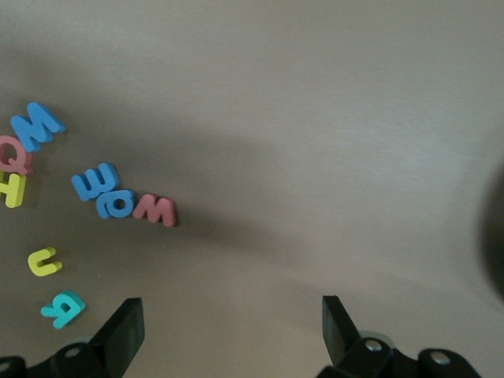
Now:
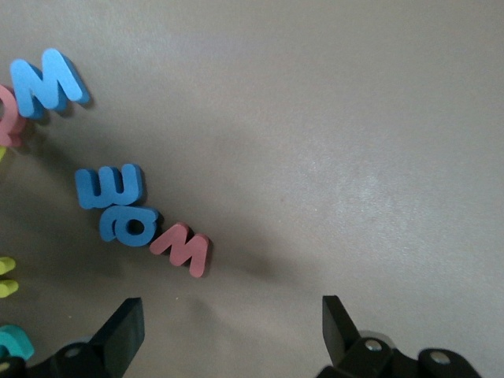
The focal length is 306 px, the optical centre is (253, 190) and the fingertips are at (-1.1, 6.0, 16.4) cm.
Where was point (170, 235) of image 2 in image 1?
[144, 203]
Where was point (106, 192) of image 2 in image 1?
[94, 186]
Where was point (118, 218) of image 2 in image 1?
[107, 201]
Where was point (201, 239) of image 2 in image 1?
[165, 200]
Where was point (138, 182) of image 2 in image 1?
[112, 173]
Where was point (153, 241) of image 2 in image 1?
[134, 210]
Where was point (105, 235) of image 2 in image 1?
[103, 215]
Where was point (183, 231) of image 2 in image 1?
[151, 198]
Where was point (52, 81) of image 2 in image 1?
[38, 123]
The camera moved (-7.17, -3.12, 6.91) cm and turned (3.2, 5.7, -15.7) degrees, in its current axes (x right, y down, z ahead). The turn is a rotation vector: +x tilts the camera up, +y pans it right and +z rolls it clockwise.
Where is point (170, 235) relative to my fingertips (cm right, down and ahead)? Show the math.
Same point in image 1: (144, 203)
Lens distortion: small
With the camera's turn undone = (144, 203) rotated by (-3.2, -5.7, 15.7) degrees = (107, 185)
Disparity in x = 107 − 170 = -63 px
Pixels from centre = 107 − 253 = -146 px
Depth = (focal length × move right − pixels from centre × move ahead) / disparity = (306 × (-7.17) − (-146) × 6.91) / (-63) = (-2194.02 − (-1008.86)) / (-63) = -1185.16 / (-63) = 18.8 cm
Right of the camera = (x − centre x) × depth / focal length = (170 − 253) × 18.8 / 306 = -5.1 cm
Down from the camera = (y − centre y) × depth / focal length = (235 − 190) × 18.8 / 306 = 2.8 cm
From the fingertips = (right, down, depth) − fingertips = (-5.1, 2.8, 18.8) − (-1.1, 6.0, 16.4) = (-4.0, -3.2, 2.4) cm
If I closed now, would that point be between the fingertips? no
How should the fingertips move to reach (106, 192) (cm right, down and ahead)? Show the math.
Same point in image 1: (94, 186)
Lens distortion: small
With the camera's turn undone = (94, 186) rotated by (-3.2, -5.7, 15.7) degrees = (59, 154)
Disparity in x = 59 − 106 = -47 px
Pixels from centre = 59 − 253 = -194 px
Depth = (focal length × move right − pixels from centre × move ahead) / disparity = (306 × (-7.17) − (-194) × 6.91) / (-47) = (-2194.02 − (-1340.54)) / (-47) = -853.48 / (-47) = 18.2 cm
Right of the camera = (x − centre x) × depth / focal length = (106 − 253) × 18.2 / 306 = -8.7 cm
Down from the camera = (y − centre y) × depth / focal length = (192 − 190) × 18.2 / 306 = 0.1 cm
From the fingertips = (right, down, depth) − fingertips = (-8.7, 0.1, 18.2) − (-1.1, 6.0, 16.4) = (-7.6, -5.9, 1.8) cm
If I closed now, would that point be between the fingertips? no
